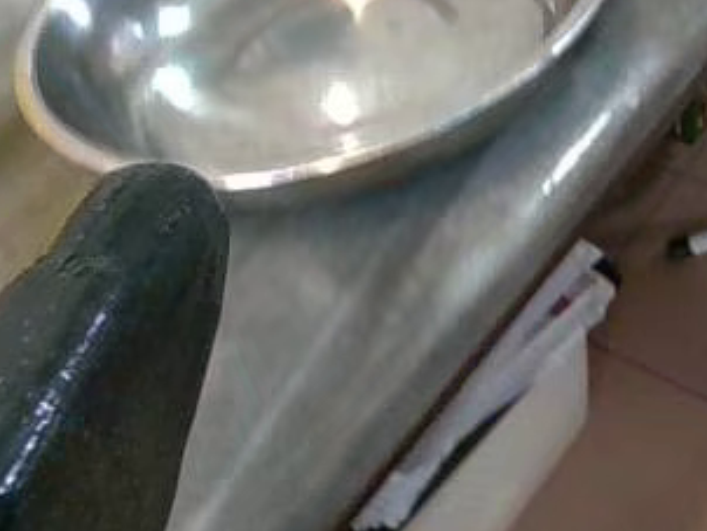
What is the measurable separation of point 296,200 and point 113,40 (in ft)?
0.34

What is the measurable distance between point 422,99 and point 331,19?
5.0cm

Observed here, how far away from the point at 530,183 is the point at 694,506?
0.76m

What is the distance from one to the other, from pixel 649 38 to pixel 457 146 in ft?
0.24

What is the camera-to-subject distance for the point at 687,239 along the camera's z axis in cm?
106.1

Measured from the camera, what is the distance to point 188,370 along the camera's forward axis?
0.09m

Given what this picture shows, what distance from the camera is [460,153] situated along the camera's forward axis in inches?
9.07

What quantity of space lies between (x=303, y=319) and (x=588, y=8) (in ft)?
0.32

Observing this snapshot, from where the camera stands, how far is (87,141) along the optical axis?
226mm

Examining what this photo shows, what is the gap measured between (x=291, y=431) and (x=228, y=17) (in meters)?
0.15

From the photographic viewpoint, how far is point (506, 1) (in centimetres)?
26.1

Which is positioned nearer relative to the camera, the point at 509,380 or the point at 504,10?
the point at 504,10

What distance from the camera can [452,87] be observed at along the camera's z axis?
0.25 m

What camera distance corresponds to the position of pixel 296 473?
0.19 m

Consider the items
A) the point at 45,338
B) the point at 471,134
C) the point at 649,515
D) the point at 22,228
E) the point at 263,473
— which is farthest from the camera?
the point at 649,515

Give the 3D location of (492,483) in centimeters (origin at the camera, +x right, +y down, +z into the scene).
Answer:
(12.3, 18.8, 83.6)

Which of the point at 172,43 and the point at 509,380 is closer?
the point at 172,43

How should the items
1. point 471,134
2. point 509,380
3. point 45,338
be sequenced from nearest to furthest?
point 45,338 < point 471,134 < point 509,380

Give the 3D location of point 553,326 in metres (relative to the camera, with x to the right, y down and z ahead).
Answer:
(0.163, 0.049, 0.766)

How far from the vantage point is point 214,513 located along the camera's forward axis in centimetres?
18.8

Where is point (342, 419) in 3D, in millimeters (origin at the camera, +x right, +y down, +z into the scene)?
(-2, 30, 195)

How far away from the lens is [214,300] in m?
0.10

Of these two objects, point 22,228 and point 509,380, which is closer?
point 22,228
